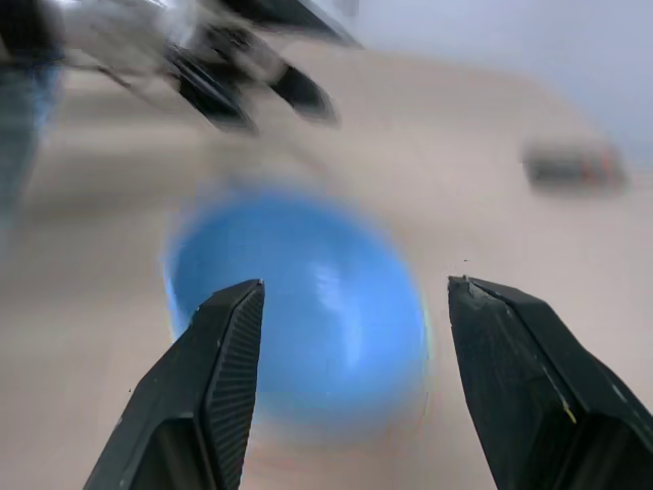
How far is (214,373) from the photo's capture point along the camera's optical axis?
64 mm

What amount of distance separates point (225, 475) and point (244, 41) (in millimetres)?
301

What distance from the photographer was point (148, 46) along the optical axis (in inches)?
10.74

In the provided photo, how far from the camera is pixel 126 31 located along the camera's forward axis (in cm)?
26.4

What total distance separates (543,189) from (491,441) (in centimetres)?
46.7

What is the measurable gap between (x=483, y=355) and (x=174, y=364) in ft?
0.188

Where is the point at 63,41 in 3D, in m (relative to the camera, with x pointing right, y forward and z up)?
(-0.168, 0.259, 0.133)

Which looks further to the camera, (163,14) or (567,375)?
(163,14)

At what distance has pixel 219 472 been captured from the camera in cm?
6.3

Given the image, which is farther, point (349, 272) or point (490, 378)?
point (349, 272)

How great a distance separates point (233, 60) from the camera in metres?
0.298

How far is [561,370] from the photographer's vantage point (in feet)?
0.199

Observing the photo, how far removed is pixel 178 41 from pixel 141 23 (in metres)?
0.024

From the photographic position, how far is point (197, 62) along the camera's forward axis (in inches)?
11.30

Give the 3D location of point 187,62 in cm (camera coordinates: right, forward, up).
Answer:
(-9.6, 28.5, 13.0)

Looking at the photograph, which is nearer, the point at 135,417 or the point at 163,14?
the point at 135,417

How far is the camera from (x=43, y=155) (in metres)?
0.338

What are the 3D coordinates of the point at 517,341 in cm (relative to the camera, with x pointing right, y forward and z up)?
(3.3, 6.7, -1.6)

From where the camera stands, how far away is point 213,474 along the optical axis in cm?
6.3
